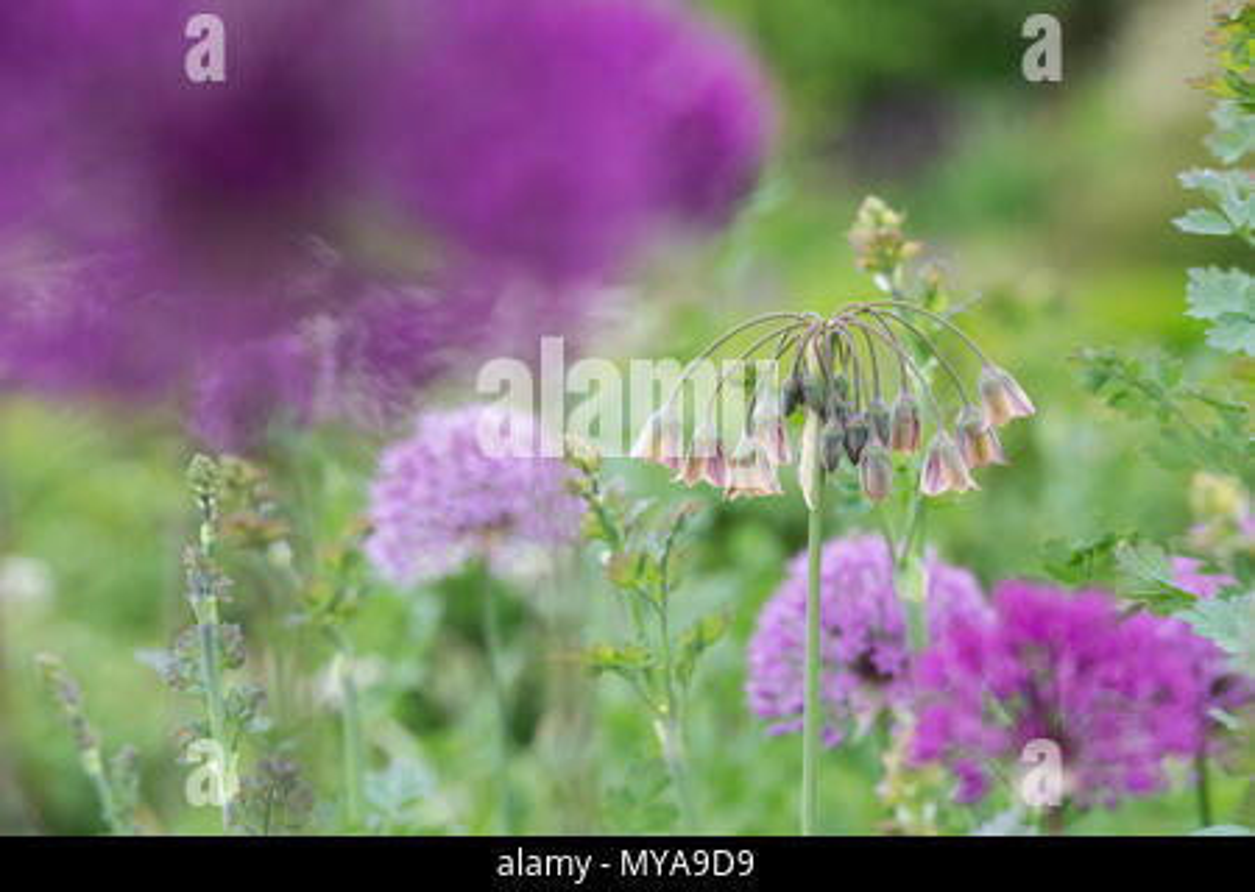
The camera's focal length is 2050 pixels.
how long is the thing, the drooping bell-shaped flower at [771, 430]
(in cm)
2.1 cm
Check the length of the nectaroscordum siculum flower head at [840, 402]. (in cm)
11.0 cm
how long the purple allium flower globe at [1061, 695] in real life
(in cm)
9.3 cm
